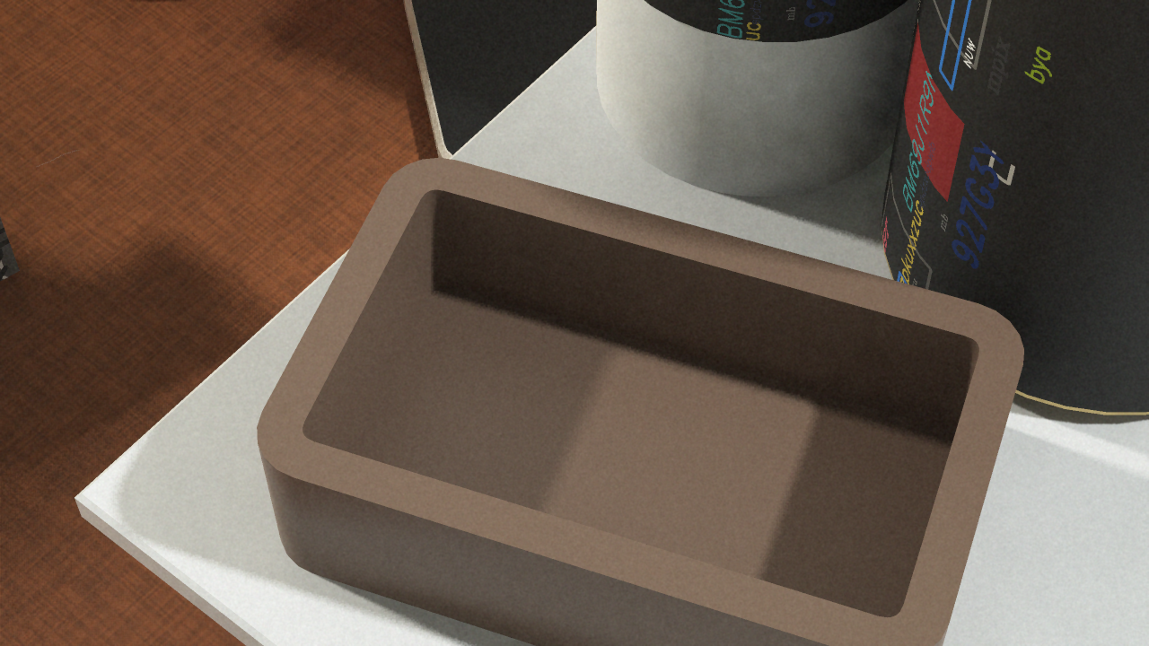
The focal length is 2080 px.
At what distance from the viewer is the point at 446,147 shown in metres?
0.609

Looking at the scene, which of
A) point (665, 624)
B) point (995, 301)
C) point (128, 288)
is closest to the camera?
point (665, 624)

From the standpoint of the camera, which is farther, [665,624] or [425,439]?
[425,439]

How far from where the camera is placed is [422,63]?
630mm

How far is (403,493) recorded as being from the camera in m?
0.305

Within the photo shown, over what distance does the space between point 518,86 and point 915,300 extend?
0.313 m

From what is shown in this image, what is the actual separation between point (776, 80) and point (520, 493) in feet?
0.270

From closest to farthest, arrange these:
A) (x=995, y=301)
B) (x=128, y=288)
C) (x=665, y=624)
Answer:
(x=665, y=624), (x=995, y=301), (x=128, y=288)

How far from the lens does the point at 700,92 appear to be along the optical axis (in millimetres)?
357

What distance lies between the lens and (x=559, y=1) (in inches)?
25.35

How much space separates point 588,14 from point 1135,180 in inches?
14.20

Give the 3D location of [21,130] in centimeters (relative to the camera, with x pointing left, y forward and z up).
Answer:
(16.7, 62.6, 5.8)

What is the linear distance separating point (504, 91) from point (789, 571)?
319 millimetres

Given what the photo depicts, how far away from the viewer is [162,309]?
0.586m

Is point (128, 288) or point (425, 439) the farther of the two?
point (128, 288)

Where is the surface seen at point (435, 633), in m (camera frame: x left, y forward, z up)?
(0.022, 0.324, -0.048)

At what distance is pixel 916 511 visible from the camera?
333 millimetres

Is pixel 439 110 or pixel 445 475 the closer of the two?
pixel 445 475

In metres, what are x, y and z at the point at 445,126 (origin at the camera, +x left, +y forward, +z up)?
(0.038, 0.614, 0.058)

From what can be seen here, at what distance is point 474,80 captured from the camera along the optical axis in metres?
0.625

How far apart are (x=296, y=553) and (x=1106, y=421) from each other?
5.32 inches

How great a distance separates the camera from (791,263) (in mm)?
330

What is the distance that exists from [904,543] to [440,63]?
1.094ft
